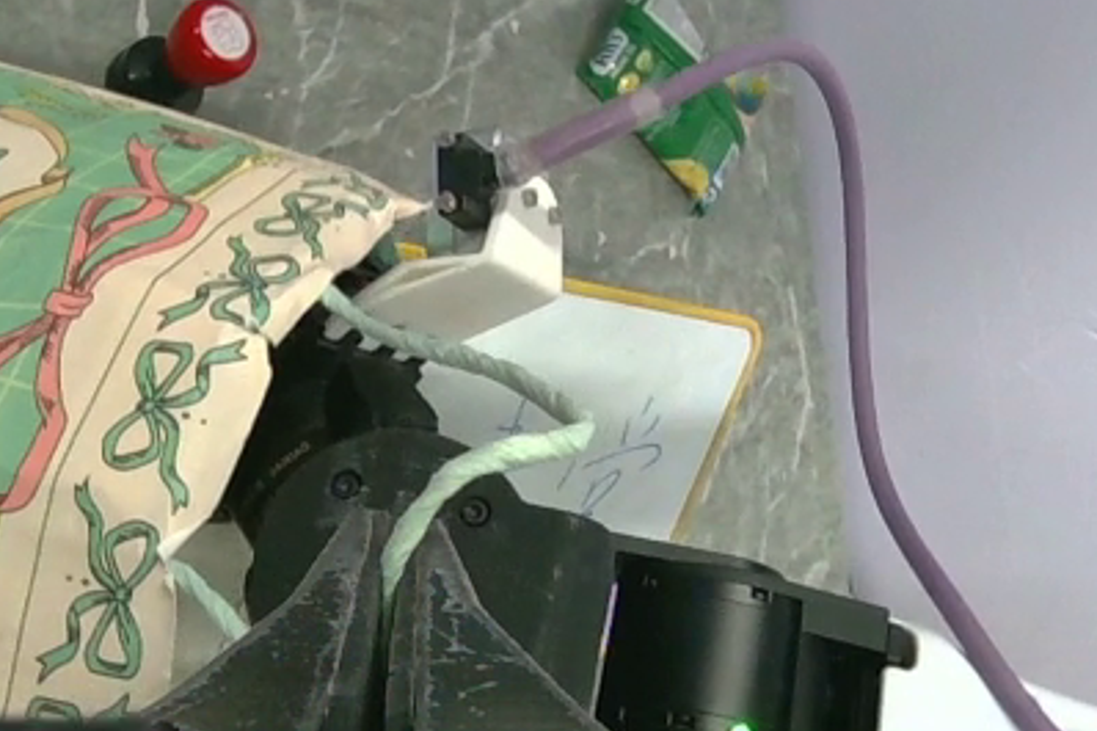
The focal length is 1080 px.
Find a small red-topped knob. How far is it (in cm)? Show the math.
Pixel: (213, 39)
Endpoints: (169, 41), (254, 41)
Size in the image = 254 - 169 = 85 px
Actual size ≈ 3.5 cm
Depth = focal length * actual size / size in the image = 1080 * 3.5 / 85 = 44.5 cm
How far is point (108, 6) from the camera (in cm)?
50.1
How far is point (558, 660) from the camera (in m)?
0.203
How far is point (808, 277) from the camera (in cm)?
89.5
